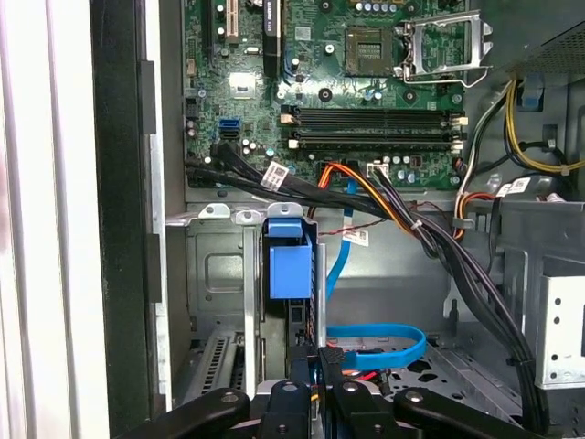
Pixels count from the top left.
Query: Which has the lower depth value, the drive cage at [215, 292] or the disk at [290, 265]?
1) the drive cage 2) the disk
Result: 2
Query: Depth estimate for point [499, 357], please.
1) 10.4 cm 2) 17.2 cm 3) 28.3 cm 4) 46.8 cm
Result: 3
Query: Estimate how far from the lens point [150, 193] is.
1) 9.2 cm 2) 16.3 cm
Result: 2
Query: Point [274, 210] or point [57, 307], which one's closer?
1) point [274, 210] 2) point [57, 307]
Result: 1
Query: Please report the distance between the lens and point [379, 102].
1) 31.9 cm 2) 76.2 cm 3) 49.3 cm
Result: 1
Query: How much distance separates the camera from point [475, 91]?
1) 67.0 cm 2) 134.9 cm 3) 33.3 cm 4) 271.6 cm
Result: 3
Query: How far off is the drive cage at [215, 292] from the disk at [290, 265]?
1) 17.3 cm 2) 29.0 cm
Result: 1
